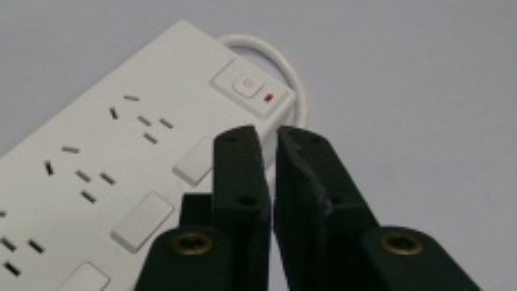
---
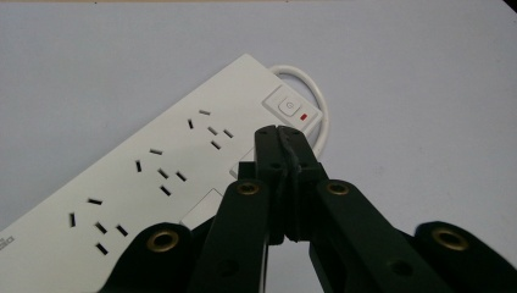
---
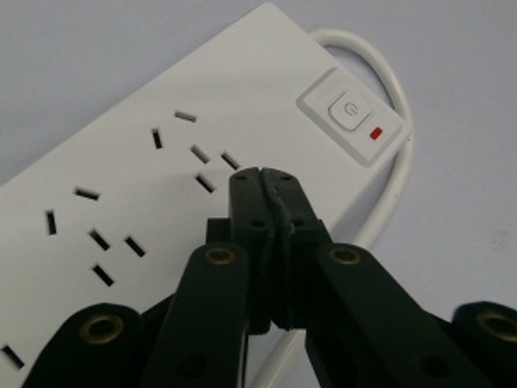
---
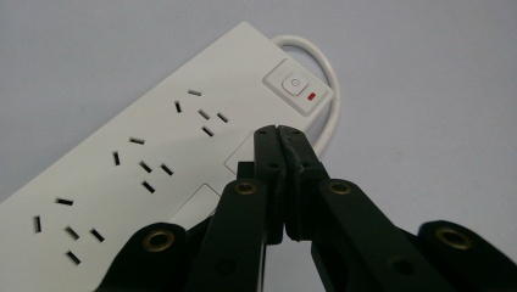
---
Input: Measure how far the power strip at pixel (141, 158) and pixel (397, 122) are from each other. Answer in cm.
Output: About 19.1 centimeters, straight-line.
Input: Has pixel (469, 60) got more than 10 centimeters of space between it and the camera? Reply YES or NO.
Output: YES
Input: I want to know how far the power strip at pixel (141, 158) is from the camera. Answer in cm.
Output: I'd estimate 14.1 centimeters.
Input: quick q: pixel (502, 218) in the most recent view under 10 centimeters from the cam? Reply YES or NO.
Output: NO
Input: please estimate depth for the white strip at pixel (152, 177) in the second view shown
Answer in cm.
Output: Somewhere near 16.2 centimeters.
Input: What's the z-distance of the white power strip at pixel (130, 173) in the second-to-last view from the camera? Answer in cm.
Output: About 12.1 centimeters.
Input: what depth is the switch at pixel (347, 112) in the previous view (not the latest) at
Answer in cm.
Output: Maybe 14.8 centimeters.
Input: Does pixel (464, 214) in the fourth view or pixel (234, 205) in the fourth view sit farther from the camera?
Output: Pixel (464, 214) in the fourth view lies farther out.
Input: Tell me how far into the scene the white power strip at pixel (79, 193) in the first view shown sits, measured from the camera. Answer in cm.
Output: Maybe 21.9 centimeters.
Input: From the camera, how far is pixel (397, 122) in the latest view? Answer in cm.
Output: Its depth is about 21.2 centimeters.
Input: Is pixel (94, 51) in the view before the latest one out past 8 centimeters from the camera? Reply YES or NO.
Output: YES
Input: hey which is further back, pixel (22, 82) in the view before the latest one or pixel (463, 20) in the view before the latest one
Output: Pixel (463, 20) in the view before the latest one is deeper.
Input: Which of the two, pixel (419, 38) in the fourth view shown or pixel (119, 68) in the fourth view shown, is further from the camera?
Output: Pixel (419, 38) in the fourth view shown is farther.
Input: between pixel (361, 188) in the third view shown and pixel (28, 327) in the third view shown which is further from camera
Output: Pixel (361, 188) in the third view shown is farther.
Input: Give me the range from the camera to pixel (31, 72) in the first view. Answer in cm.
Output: It's 28.0 centimeters away.
